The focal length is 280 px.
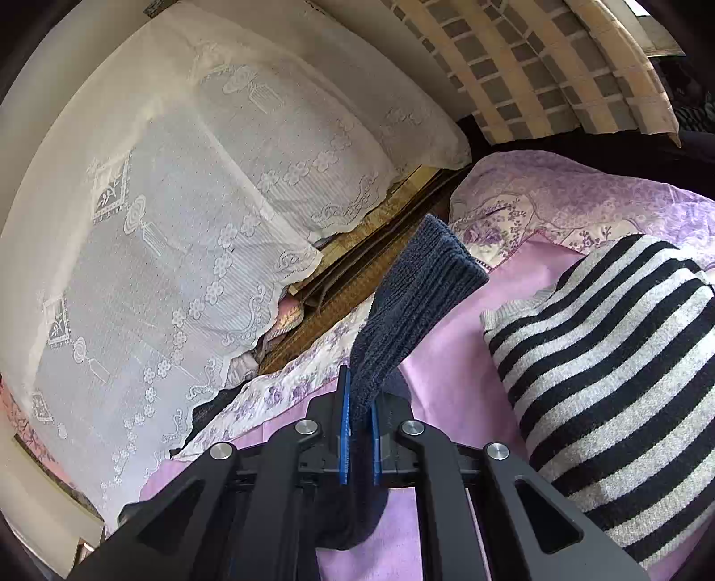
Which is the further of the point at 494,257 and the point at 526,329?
the point at 494,257

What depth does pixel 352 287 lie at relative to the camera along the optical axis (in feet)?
1.86

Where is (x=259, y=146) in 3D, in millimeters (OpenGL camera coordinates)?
(-195, 306, -447)

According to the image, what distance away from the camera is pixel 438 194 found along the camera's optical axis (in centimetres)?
55.1

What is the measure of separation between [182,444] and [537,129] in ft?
3.69

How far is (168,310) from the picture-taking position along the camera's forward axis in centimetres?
52.1

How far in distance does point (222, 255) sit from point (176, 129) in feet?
1.04

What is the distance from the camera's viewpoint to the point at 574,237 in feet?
0.80

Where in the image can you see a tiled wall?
(527, 63)

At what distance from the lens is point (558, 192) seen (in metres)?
0.29

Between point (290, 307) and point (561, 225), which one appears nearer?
point (561, 225)

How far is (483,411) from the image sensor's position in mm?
207

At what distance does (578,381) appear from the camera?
121 mm

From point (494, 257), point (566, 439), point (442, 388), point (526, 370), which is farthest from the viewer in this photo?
point (494, 257)

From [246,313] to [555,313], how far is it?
0.53 metres

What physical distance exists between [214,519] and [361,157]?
0.58 m

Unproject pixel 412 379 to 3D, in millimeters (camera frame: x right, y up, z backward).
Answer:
(56, -81, -284)

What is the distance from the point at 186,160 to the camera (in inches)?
16.75
